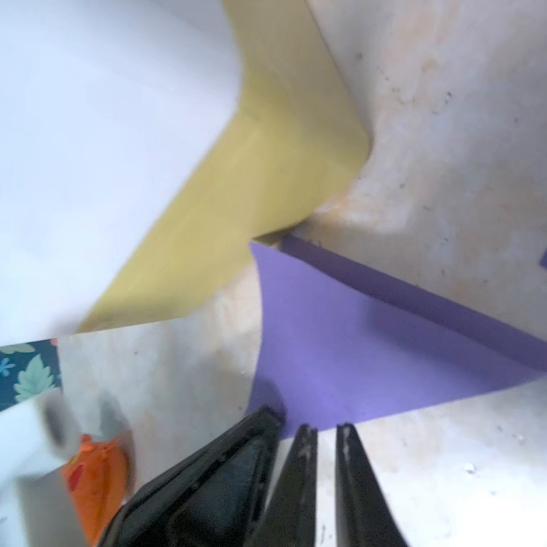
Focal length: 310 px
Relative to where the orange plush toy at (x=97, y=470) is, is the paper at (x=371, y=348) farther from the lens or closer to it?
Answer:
closer
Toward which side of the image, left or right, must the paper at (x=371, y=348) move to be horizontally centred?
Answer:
left
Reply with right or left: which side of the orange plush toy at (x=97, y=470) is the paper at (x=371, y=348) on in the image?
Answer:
right
